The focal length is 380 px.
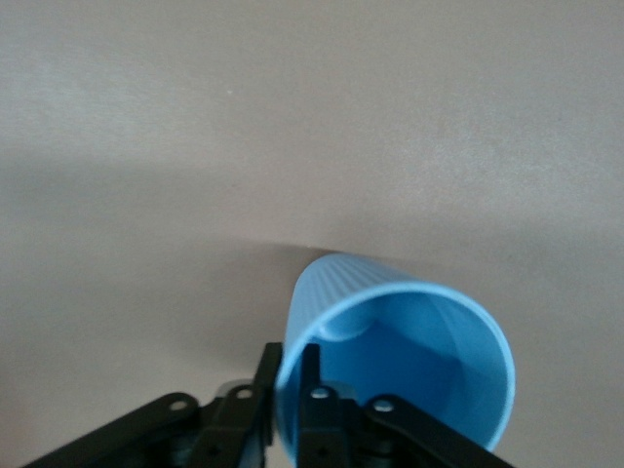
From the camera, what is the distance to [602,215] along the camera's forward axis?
22.4cm

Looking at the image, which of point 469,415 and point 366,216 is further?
point 366,216

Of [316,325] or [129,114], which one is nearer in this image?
[316,325]

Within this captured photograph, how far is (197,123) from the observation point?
0.675 feet

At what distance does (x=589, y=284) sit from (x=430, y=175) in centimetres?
12.2

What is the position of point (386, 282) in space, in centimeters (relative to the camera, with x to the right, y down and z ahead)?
(2.8, 1.7, 14.6)

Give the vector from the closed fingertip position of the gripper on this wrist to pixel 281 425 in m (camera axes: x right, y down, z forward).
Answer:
(-0.001, 0.000, -0.040)

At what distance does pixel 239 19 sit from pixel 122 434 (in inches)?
7.65

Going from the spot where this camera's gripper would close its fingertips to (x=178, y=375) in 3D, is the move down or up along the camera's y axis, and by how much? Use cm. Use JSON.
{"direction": "down", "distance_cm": 2.2}

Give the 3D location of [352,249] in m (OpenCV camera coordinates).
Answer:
(0.022, 0.006, 0.220)

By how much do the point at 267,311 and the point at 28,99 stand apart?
173 millimetres

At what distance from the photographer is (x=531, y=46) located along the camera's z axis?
8.12 inches

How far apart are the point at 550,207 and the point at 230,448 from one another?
218 mm

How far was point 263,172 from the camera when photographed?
0.693ft

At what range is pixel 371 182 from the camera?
8.45 inches

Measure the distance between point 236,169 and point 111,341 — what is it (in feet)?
0.42

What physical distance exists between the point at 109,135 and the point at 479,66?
206mm

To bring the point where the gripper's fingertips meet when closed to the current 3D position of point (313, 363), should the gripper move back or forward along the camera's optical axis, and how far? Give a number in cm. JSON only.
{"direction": "back", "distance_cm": 2.2}

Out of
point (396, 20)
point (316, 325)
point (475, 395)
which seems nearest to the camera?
point (316, 325)

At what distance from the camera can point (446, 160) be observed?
0.704ft

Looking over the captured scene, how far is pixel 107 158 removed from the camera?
20.7 centimetres

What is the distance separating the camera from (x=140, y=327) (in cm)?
22.3

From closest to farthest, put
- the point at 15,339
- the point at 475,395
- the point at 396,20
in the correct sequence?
1. the point at 475,395
2. the point at 396,20
3. the point at 15,339

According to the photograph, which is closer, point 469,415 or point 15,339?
point 469,415

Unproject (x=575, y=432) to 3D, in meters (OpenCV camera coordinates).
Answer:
(0.172, 0.128, 0.247)

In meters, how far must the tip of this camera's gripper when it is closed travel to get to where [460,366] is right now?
0.07

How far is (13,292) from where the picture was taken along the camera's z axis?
21.7 centimetres
